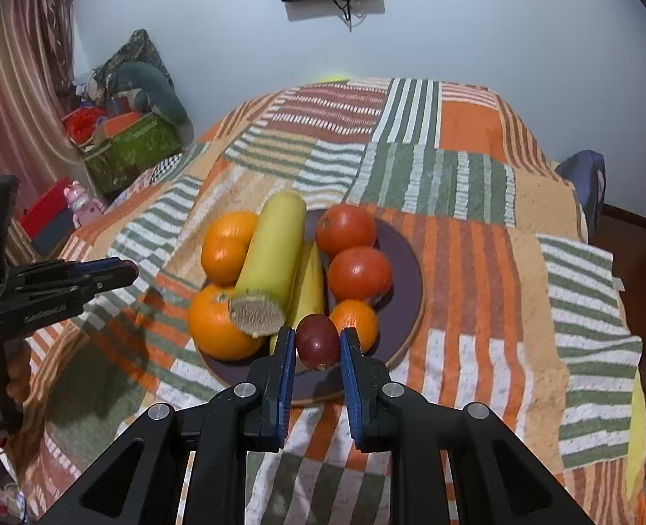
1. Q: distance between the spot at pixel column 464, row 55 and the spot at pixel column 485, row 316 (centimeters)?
about 119.9 centimeters
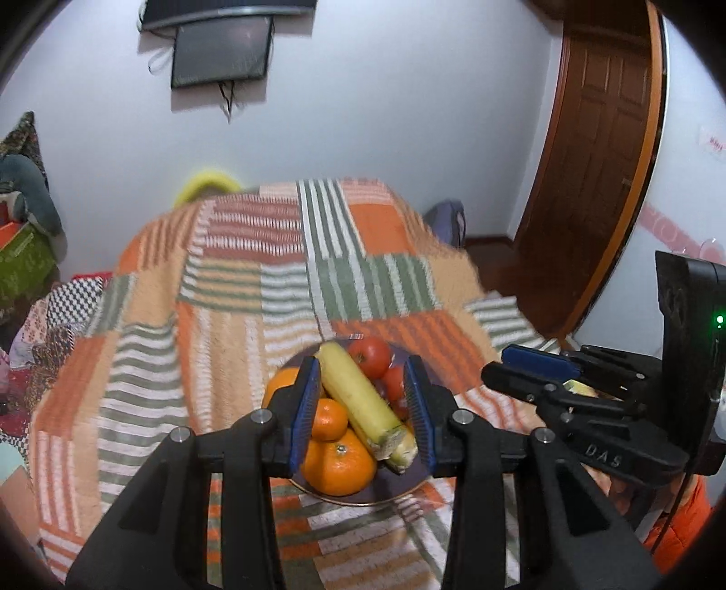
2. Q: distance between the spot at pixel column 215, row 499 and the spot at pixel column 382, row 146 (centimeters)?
about 144.4 centimeters
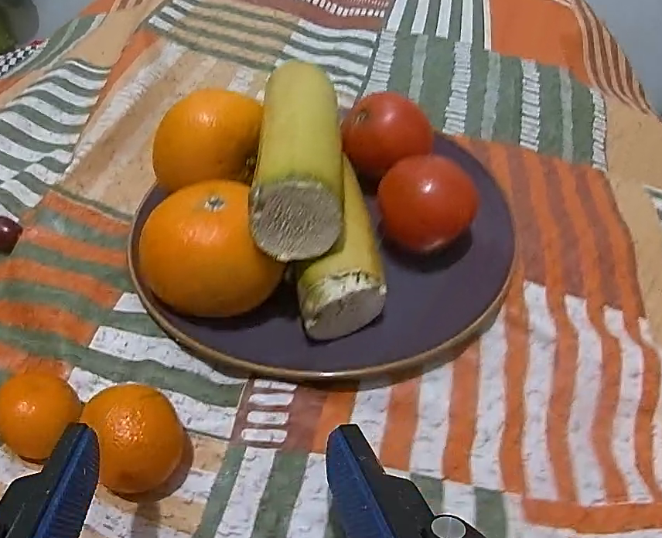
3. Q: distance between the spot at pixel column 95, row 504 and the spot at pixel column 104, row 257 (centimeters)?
about 13.0 centimeters
